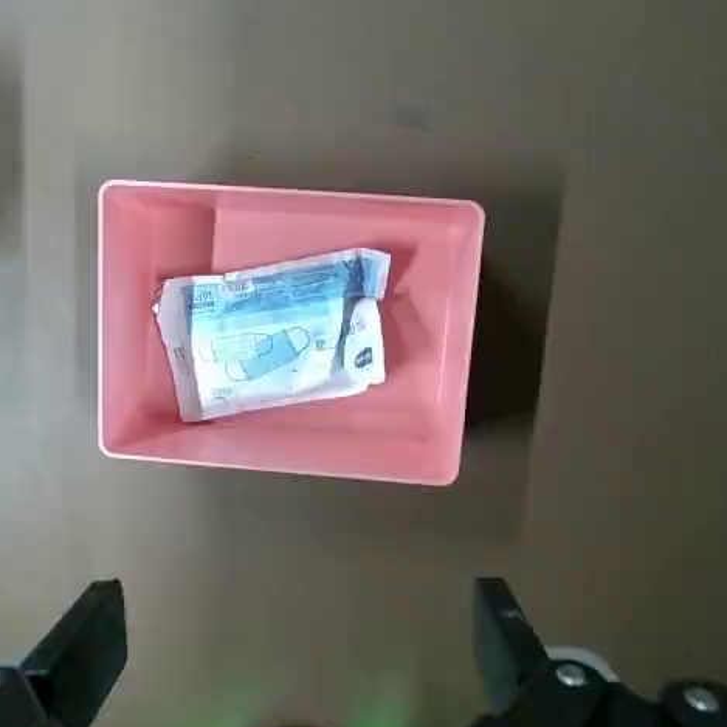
Report the horizontal and vertical correction that brings the gripper in line with the flat plastic-wrapped pale mask packet. Report lengths in mm. Roughly is fine.
=> Jog 55 millimeters left and 23 millimeters up.
gripper pushed 200 millimeters where it points... still short of the flat plastic-wrapped pale mask packet? Reply YES or NO.
=> YES
